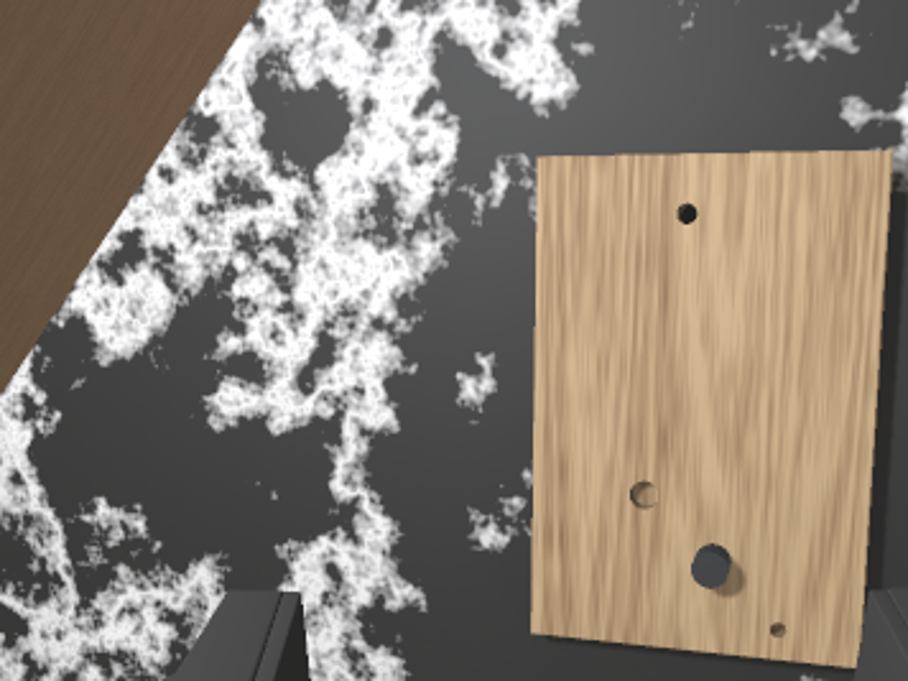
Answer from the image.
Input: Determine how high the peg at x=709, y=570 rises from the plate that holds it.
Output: 13 mm
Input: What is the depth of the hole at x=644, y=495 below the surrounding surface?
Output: 8 mm
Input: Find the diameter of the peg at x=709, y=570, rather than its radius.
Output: 15 mm
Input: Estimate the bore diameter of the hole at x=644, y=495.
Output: 12 mm
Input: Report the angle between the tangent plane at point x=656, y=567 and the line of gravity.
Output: 90°
